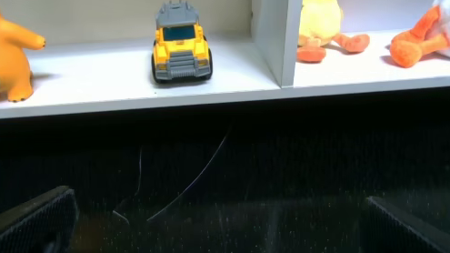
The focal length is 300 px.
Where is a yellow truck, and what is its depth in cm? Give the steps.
Location: (183, 55)
Edge pixels: (154, 43), (206, 39)
Size in pixels = √((206 − 154)² + (43 − 39)²) = 52 px
Actual size ≈ 5.5 cm
Depth = focal length × actual size / size in pixels = 300 × 5.5 / 52 = 31.7 cm
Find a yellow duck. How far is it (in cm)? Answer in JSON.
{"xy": [322, 14], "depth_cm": 33.6}
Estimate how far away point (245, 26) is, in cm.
45.3
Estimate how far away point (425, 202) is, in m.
0.283
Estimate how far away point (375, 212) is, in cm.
8.8
